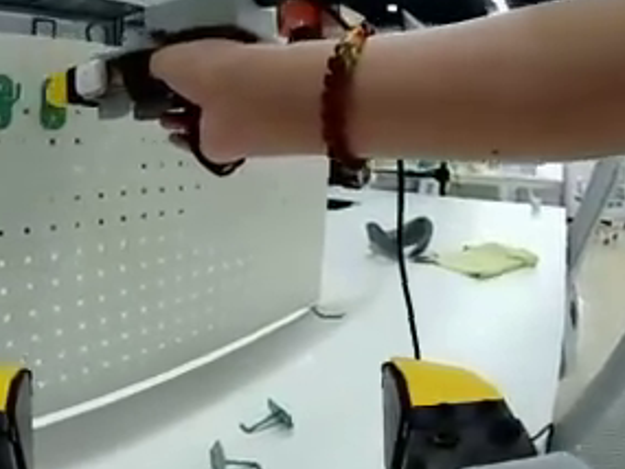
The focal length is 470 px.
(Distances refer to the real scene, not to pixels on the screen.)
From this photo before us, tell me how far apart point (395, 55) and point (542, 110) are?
66 millimetres

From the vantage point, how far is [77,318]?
0.402 metres

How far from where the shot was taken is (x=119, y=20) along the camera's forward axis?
9.226 ft

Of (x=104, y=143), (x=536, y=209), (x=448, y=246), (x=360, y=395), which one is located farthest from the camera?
(x=536, y=209)

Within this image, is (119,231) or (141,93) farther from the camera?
(119,231)

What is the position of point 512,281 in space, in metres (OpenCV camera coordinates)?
(0.439, 0.115, 0.947)

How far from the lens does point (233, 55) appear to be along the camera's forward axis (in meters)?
0.219

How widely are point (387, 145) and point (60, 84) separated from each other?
0.239m

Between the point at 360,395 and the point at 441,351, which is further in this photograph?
the point at 441,351

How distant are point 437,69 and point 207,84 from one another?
0.387ft

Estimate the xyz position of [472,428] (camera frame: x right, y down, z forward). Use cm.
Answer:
(3.5, 4.1, 8.7)

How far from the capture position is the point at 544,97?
16.1cm

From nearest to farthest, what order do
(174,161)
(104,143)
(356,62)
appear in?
(356,62), (104,143), (174,161)

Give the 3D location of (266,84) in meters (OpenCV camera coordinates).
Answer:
(-0.020, -0.069, 0.206)

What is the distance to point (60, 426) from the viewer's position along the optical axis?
1.273 ft

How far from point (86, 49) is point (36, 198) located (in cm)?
14.3

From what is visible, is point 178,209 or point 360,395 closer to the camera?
point 178,209

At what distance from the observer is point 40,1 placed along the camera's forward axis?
2.067 meters

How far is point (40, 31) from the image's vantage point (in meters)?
2.377

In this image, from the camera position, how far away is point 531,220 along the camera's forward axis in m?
1.612

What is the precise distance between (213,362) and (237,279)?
0.114 m

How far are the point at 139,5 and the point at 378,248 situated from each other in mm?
2350

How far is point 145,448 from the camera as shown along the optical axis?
39.1 centimetres
